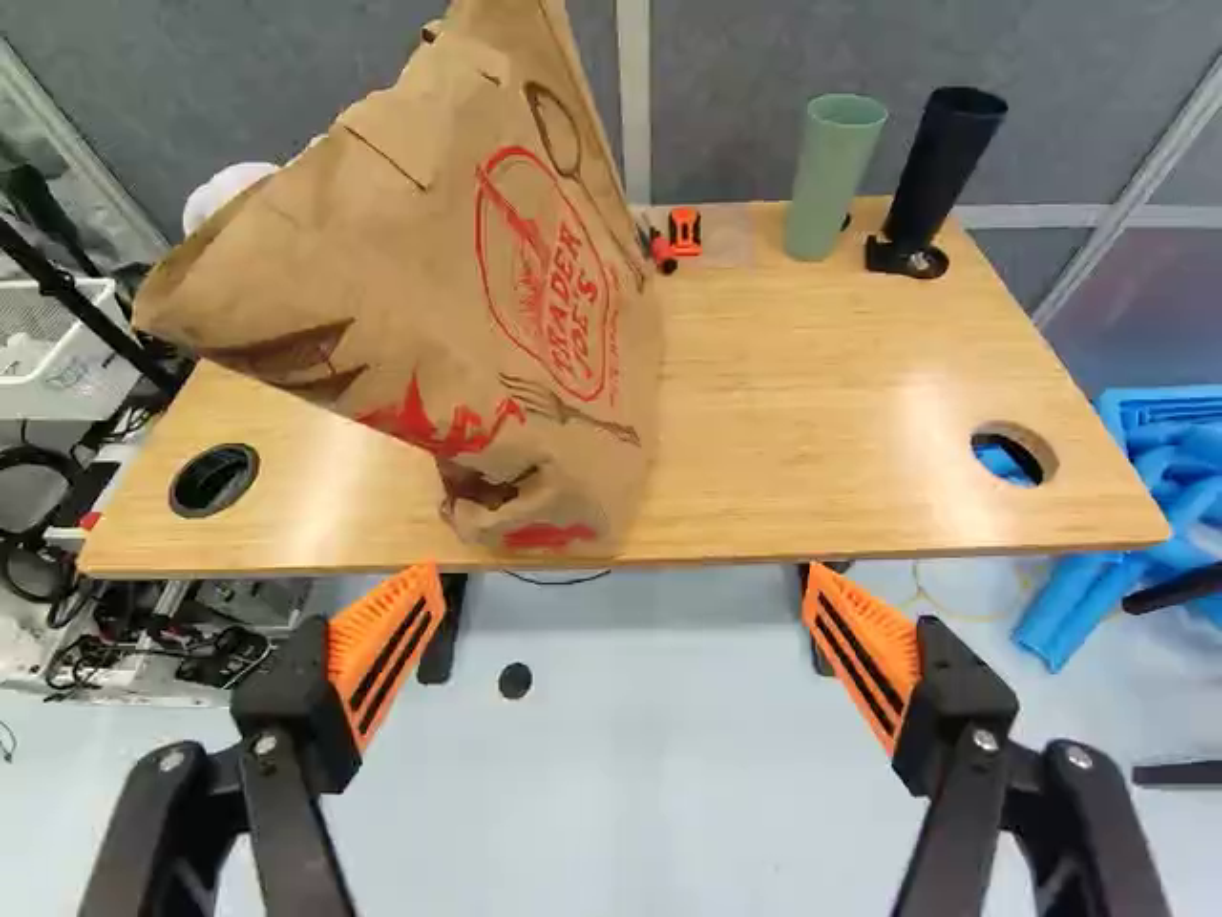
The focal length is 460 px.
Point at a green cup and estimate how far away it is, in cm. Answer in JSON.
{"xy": [829, 132], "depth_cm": 50.9}
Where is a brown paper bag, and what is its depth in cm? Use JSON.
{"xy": [434, 276], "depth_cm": 22.5}
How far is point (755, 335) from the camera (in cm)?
56.9
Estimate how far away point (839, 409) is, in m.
0.499
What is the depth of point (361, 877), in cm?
83.9
